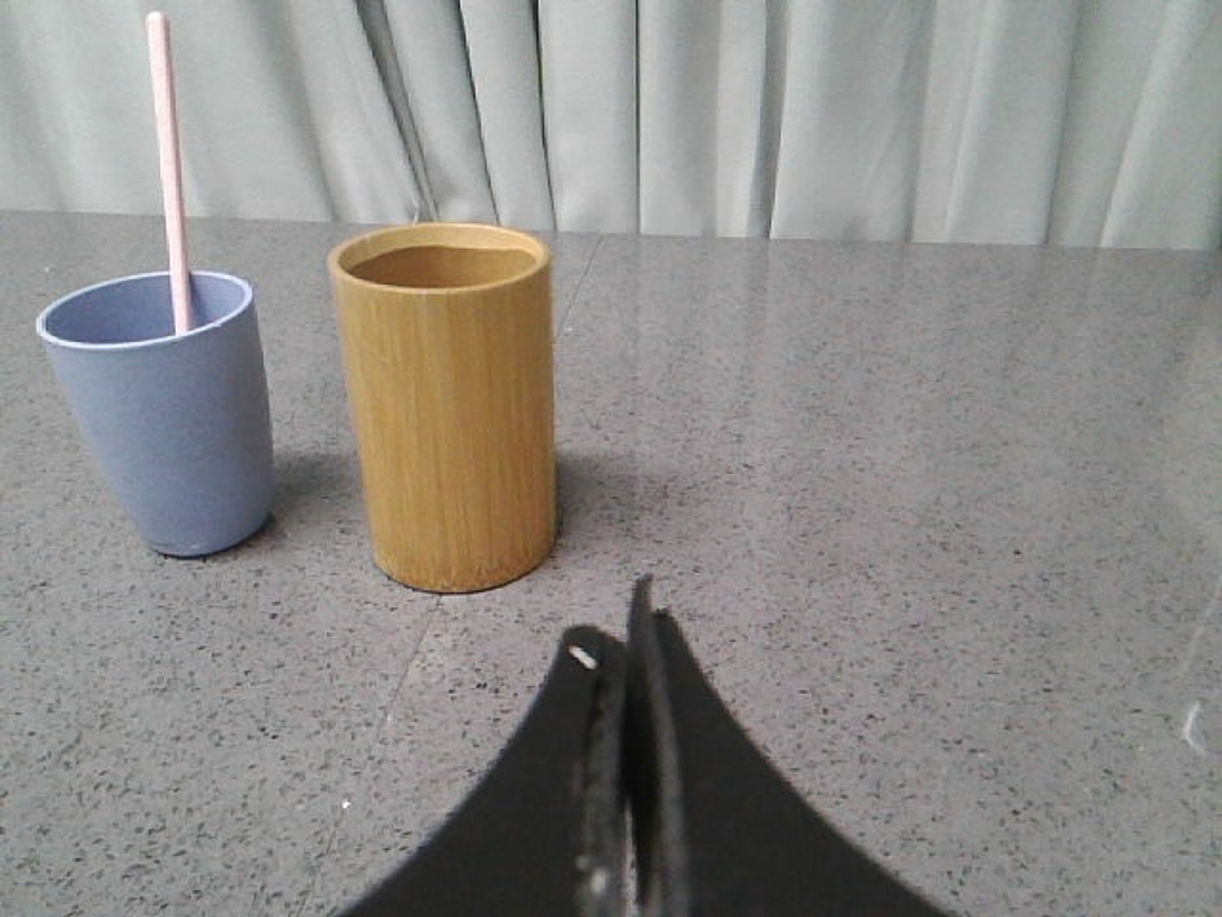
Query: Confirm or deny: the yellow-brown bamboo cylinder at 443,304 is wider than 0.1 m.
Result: No
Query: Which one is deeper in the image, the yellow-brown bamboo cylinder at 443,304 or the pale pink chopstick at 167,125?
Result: The pale pink chopstick
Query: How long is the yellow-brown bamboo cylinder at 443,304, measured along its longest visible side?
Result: 15.0 cm
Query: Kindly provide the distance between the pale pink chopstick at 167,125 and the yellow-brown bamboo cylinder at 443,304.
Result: 16.1 cm
